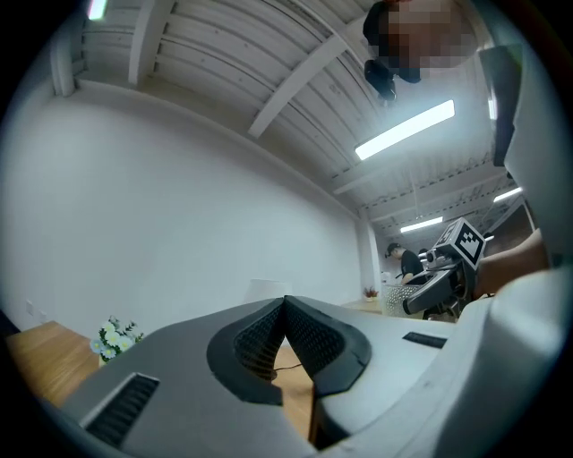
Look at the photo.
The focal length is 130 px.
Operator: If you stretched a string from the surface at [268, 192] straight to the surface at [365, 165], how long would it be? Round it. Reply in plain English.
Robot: It comes to 1.4 meters.
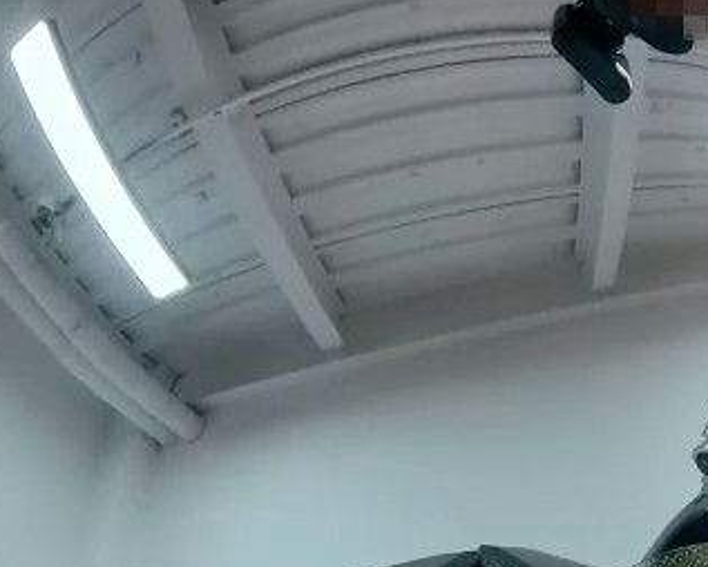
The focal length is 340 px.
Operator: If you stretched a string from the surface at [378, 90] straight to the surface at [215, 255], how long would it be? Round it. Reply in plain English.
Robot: It comes to 1.1 meters.
